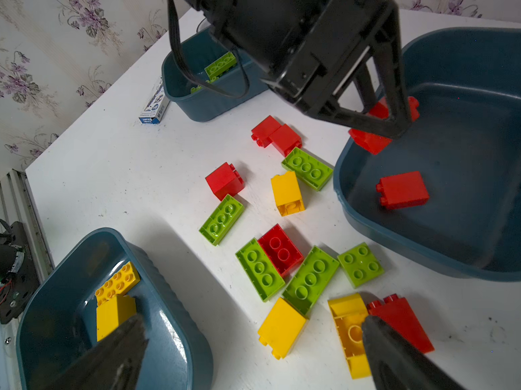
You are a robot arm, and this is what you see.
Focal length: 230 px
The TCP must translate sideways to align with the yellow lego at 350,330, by 0.040 meters to the right.
